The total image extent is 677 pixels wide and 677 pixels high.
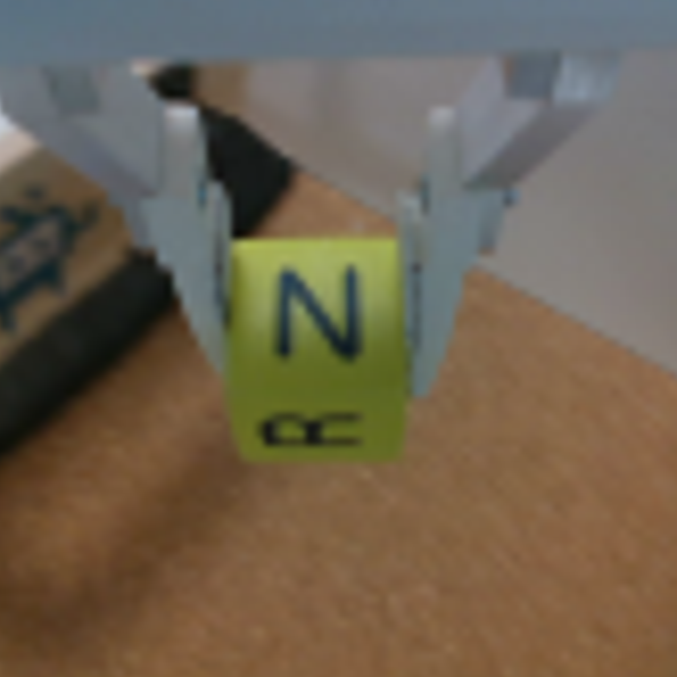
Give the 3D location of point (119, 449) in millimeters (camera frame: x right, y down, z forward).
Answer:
(-100, 51, 398)

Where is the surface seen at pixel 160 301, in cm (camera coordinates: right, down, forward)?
(-8.5, -1.8, 41.8)

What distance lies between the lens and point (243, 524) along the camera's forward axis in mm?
389

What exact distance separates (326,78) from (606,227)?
142mm

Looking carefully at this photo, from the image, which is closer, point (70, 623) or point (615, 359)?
point (70, 623)

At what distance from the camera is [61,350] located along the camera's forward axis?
39.1cm

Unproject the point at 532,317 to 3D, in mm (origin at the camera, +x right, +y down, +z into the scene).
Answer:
(99, -11, 442)

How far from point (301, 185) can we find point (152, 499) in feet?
0.649

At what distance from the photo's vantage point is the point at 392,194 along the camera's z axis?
416mm

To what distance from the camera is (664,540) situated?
1.308ft

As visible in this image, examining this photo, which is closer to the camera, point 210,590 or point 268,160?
point 210,590

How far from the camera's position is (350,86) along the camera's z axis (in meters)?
0.391

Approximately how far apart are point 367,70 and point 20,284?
0.173 m

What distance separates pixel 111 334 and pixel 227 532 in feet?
0.349

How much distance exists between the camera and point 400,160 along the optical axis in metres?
0.402

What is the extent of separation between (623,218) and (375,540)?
0.180 metres

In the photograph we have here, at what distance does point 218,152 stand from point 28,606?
236mm

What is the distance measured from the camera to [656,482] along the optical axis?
16.12 inches

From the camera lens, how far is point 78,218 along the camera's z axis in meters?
0.346

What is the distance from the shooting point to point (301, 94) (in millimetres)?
406
